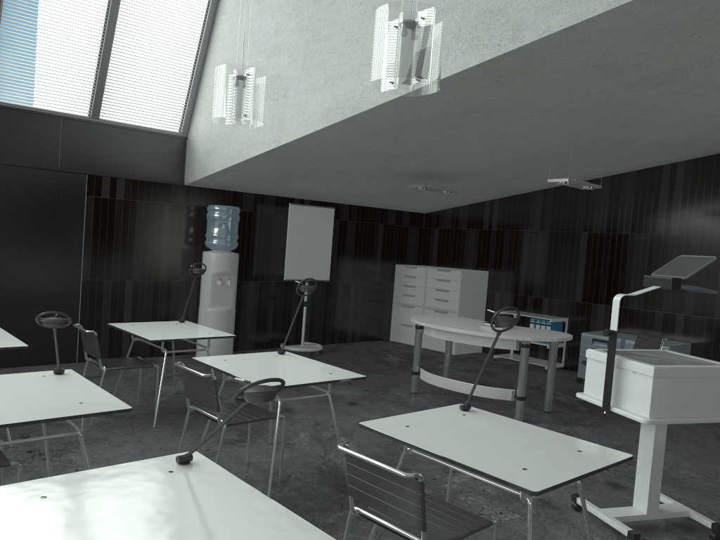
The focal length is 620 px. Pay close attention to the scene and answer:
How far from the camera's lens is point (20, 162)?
6049 millimetres

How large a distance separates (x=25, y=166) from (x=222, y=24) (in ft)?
8.15

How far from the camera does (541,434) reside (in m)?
2.73

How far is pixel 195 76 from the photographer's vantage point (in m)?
6.93

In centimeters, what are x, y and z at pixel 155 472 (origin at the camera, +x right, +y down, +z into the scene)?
(-66, 66, 203)

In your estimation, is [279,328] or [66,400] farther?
[279,328]

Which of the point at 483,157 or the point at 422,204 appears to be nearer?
the point at 483,157

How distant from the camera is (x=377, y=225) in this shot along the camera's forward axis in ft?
30.1

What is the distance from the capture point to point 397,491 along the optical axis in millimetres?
2161

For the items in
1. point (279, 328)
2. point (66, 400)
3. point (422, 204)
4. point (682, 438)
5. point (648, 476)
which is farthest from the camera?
point (422, 204)

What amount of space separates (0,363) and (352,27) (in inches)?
182

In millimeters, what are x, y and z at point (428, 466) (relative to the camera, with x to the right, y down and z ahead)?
(454, 1302, 4131)

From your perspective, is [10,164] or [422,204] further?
[422,204]

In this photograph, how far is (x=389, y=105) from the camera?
15.5 feet

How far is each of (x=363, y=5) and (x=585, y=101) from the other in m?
1.89

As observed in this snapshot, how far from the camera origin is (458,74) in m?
4.18

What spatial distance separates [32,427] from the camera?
4398 mm

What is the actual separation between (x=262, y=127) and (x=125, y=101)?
174 centimetres

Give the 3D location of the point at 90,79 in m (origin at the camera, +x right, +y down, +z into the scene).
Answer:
(-2.74, -1.94, 6.35)

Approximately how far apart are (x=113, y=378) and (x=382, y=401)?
2593 millimetres

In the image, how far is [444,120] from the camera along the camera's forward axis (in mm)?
5157

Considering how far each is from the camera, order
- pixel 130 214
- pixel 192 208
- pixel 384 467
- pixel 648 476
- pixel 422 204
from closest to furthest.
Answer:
1. pixel 384 467
2. pixel 648 476
3. pixel 130 214
4. pixel 192 208
5. pixel 422 204

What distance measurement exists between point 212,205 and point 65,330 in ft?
6.66
